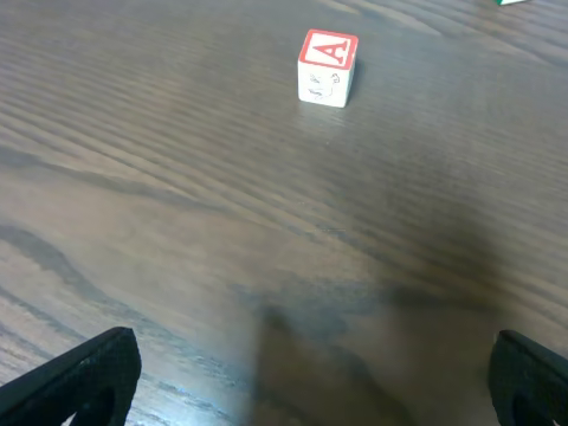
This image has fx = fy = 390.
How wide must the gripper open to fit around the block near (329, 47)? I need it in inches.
The estimated width of the block near (329, 47) is 1.2 inches.

